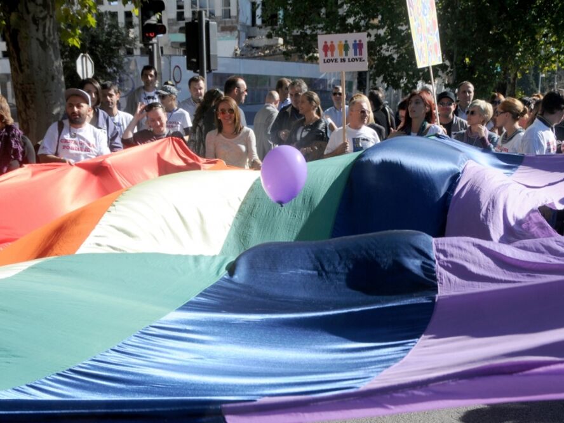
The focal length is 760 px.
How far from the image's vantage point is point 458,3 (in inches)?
844

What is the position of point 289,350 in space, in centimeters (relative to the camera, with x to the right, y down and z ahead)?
(3, 56, 305)

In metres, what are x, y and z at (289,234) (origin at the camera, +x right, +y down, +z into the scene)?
(0.05, 0.15, 5.16)

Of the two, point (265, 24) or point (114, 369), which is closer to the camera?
point (114, 369)

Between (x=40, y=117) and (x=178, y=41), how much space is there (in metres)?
51.6

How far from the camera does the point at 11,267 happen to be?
12.4 feet

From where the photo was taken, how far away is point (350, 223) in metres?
5.10

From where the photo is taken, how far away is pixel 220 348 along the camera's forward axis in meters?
3.03

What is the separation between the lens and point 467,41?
21191 millimetres

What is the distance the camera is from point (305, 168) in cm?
495

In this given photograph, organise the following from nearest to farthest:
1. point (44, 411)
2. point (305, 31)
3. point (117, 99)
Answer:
1. point (44, 411)
2. point (117, 99)
3. point (305, 31)

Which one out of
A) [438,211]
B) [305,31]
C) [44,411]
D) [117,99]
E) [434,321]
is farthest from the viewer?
[305,31]

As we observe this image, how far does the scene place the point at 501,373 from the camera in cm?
269

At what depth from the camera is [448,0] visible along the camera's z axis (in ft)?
71.3

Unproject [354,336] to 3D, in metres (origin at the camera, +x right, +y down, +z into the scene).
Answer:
(0.30, 0.52, 3.16)

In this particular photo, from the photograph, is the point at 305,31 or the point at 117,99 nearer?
the point at 117,99

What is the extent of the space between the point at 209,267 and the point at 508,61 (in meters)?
20.3

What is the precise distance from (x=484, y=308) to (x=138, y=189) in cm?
279

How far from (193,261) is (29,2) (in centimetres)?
703

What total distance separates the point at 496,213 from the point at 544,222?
0.30 metres

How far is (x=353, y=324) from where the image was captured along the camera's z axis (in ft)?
10.6

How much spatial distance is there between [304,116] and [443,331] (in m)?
5.48

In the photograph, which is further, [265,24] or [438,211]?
[265,24]
